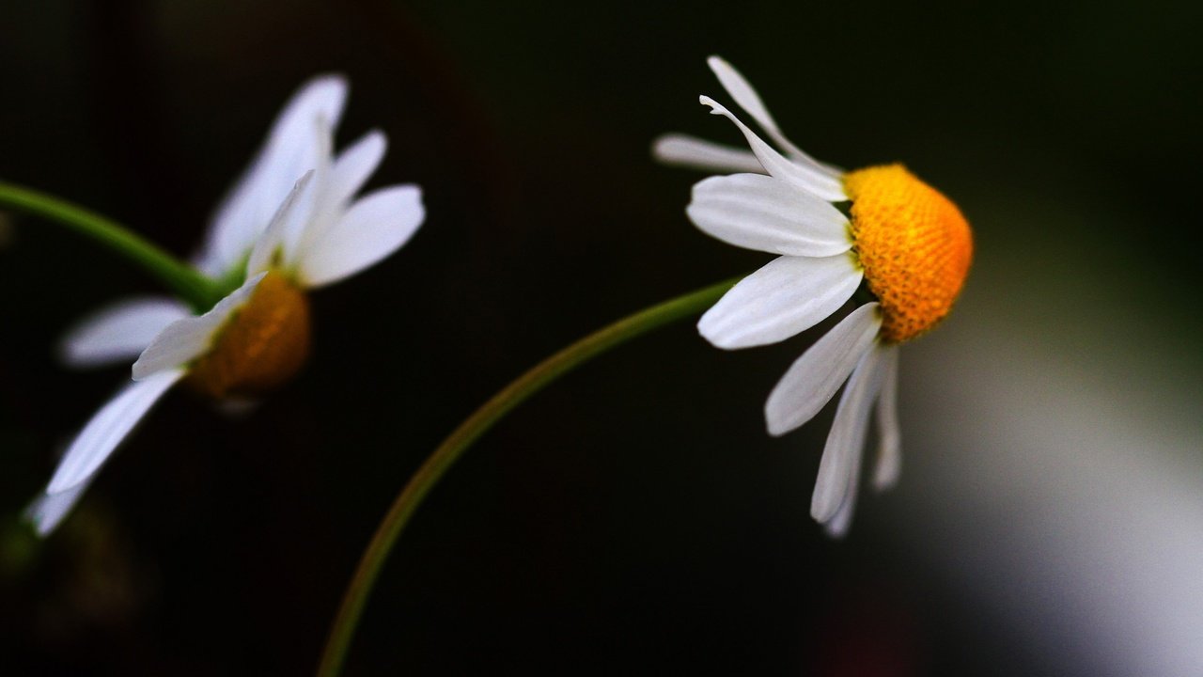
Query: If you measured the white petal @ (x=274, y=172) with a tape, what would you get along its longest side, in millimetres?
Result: around 12 mm
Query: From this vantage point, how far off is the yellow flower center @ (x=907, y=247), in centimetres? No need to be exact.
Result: around 5 cm
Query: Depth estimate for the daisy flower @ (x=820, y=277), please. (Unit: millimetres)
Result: around 50 mm
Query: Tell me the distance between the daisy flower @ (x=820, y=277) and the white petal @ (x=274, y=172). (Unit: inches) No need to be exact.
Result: around 1 in
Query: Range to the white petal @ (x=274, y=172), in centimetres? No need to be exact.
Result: around 6 cm
